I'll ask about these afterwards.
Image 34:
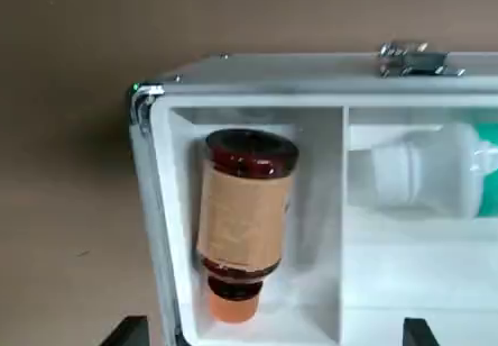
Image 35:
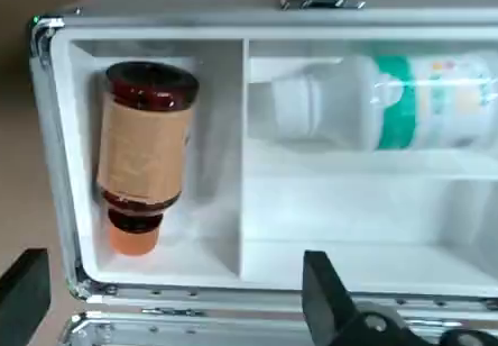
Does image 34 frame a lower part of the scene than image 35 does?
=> no
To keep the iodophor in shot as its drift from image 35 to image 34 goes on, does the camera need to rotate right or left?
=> right
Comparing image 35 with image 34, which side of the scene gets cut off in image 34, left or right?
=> right
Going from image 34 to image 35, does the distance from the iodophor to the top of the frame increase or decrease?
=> decrease
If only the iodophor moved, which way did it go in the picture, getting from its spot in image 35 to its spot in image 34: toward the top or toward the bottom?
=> toward the bottom
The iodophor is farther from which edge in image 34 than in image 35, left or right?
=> left
